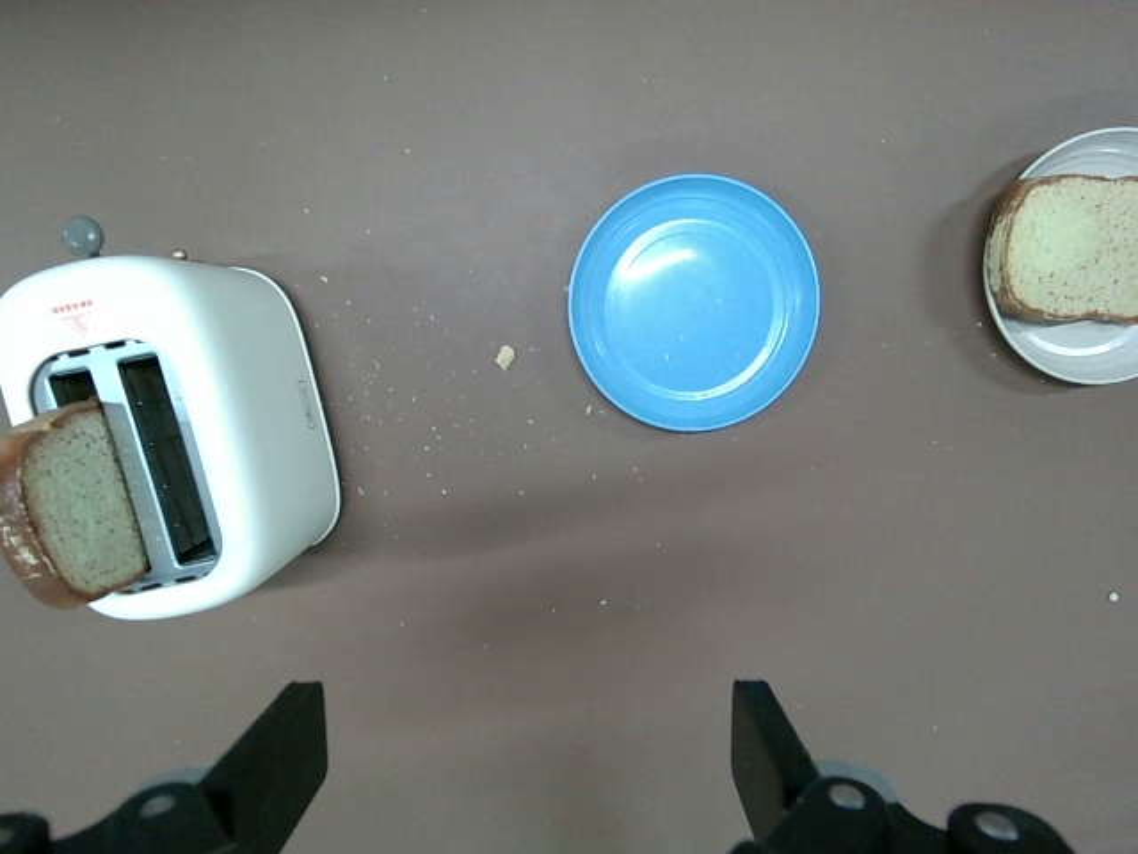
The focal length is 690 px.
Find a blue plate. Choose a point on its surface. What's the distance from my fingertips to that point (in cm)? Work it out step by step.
Where the fingertips would meet: pixel (531, 695), depth ≈ 16.4 cm
Blue plate: pixel (694, 285), depth ≈ 55.3 cm
Ahead = object depth - fingertip depth = 55.3 - 16.4 = 38.9 cm
Right of the fingertips ≈ 10.6 cm
Down from the fingertips ≈ -18.2 cm
Distance = √(ahead² + right² + down²) = √(38.9² + 10.6² + (-18.2)²) = 44.2 cm
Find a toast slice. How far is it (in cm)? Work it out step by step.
Pixel: (68, 525)
Opposite edges: (33, 418), (88, 601)
Size in pixels = √((88 - 33)² + (601 - 418)²) = 191 px
Actual size ≈ 10.2 cm
Distance from the camera = focal length × actual size / size in pixels = 690 × 10.2 / 191 = 36.8 cm
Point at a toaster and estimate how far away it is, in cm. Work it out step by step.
Pixel: (191, 354)
Opposite edges: (122, 257), (218, 603)
Size in pixels = √((218 - 122)² + (603 - 257)²) = 359 px
Actual size ≈ 21.3 cm
Distance from the camera = focal length × actual size / size in pixels = 690 × 21.3 / 359 = 40.9 cm
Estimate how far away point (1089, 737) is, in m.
0.622
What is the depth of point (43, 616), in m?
0.589
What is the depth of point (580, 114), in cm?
53.9
